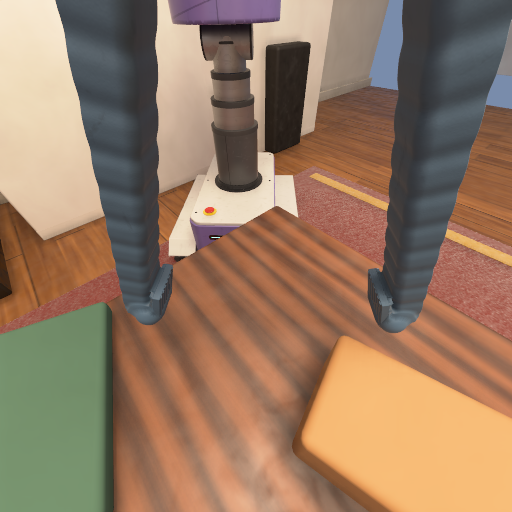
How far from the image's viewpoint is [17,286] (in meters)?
0.93

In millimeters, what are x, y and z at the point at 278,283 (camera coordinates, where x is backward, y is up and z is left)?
(-363, -43, -35)

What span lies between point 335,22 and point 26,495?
3.40 m

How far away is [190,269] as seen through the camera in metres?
0.39

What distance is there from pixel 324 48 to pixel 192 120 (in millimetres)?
1146

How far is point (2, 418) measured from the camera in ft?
0.73

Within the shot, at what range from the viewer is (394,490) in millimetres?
150

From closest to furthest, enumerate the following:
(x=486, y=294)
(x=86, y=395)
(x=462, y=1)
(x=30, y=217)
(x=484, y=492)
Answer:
(x=462, y=1), (x=484, y=492), (x=86, y=395), (x=486, y=294), (x=30, y=217)

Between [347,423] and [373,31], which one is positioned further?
[373,31]

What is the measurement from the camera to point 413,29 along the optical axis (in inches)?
3.34

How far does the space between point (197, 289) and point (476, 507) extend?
32.7cm

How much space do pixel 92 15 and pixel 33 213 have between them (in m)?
1.34

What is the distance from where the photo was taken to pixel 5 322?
82.4 centimetres

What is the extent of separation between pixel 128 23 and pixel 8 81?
119.4cm

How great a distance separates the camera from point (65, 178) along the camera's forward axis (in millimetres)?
1043

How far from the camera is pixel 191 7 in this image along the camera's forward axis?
1.745ft

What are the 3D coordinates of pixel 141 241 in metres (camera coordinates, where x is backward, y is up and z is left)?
(-0.147, 0.009, 0.072)

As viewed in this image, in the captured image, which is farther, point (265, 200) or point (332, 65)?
point (332, 65)

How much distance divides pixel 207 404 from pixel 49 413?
149 millimetres

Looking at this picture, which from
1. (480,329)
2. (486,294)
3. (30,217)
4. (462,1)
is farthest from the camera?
(30,217)

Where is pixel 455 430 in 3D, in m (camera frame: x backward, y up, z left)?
(-0.171, -0.127, -0.145)

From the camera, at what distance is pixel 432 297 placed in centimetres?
34.1
